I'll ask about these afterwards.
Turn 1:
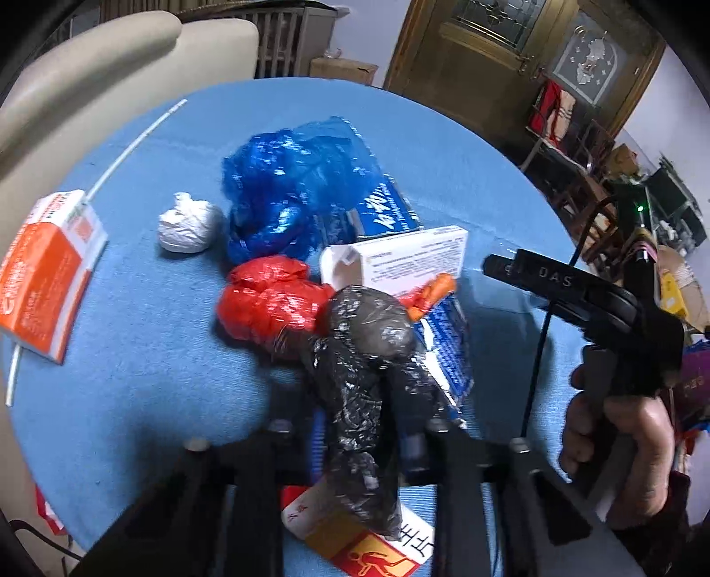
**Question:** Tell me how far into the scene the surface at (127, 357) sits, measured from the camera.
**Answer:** 13.3 cm

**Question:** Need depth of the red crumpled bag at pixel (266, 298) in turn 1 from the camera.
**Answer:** 14.1 cm

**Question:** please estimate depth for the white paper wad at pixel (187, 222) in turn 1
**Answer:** 16.6 cm

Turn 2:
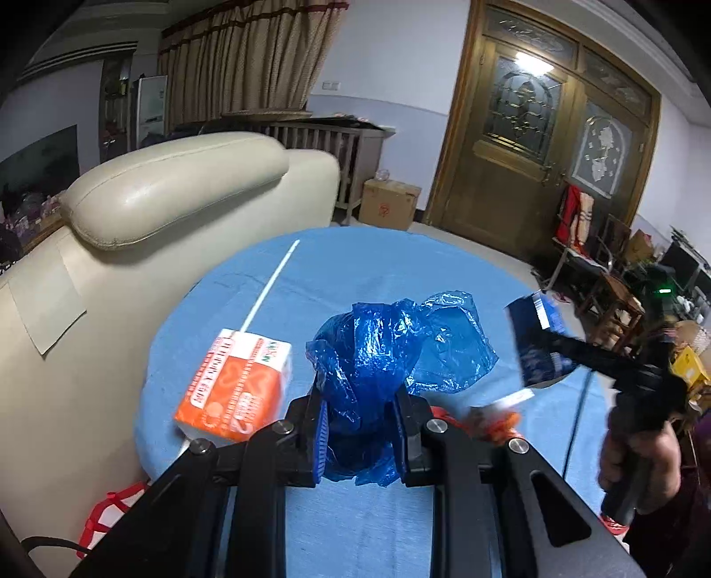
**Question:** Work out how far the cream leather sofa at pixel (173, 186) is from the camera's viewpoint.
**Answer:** 34.4 cm

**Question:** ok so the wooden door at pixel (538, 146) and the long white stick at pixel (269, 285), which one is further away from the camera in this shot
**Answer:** The wooden door

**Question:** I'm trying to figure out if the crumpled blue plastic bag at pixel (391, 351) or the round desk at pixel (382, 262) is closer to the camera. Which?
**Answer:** The crumpled blue plastic bag

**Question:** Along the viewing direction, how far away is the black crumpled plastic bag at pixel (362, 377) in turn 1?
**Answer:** 10.3 cm

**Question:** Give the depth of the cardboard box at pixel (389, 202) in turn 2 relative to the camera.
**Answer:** 221.2 cm

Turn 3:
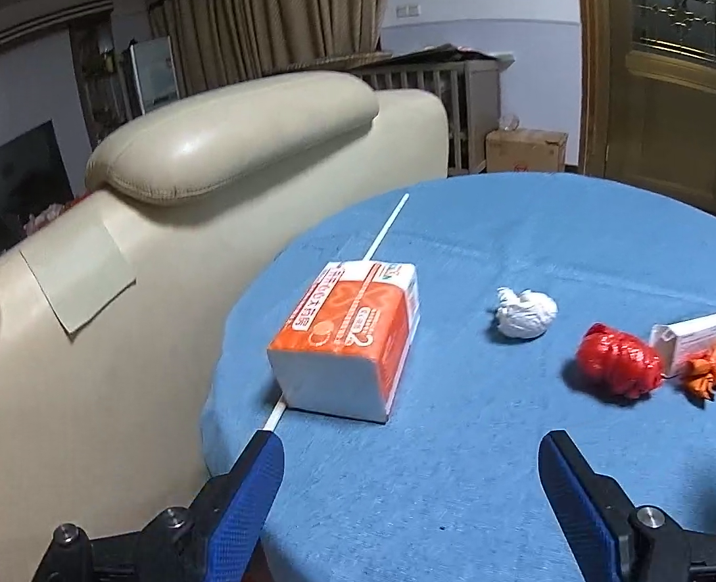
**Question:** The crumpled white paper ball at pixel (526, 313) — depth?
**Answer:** 35.1 cm

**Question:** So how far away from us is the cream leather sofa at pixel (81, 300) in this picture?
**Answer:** 37.0 cm

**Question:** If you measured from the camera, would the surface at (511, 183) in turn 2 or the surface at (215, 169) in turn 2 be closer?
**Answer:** The surface at (215, 169) in turn 2

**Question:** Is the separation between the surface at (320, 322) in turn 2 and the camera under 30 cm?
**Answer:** No

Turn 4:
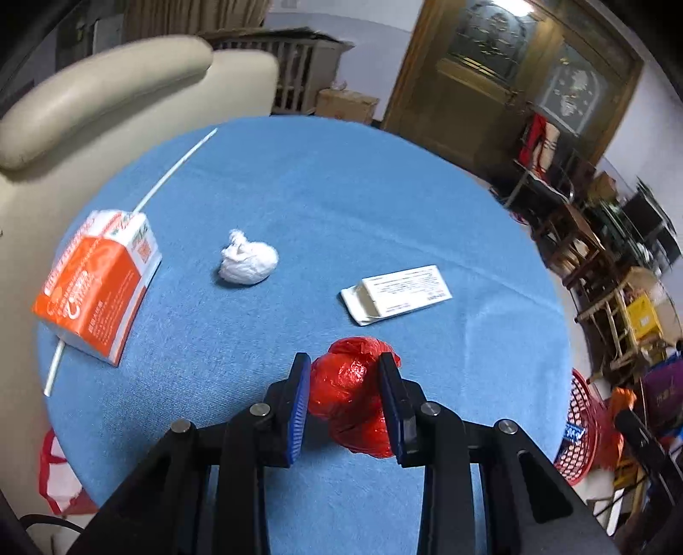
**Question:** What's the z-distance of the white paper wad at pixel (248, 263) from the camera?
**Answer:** 22.8 cm

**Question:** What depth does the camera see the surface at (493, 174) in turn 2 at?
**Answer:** 217.9 cm

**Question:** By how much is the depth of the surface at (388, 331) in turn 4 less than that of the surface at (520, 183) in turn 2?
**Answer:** 186.2 cm

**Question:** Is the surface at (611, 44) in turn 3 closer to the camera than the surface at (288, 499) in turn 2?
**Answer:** No

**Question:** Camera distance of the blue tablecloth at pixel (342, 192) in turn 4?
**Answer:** 36.8 cm

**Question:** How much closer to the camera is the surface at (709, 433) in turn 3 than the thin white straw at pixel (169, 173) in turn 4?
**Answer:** 9.5 cm

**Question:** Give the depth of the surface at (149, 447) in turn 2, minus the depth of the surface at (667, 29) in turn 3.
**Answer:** -134.5 cm

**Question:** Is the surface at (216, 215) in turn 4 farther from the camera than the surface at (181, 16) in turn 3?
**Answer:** No

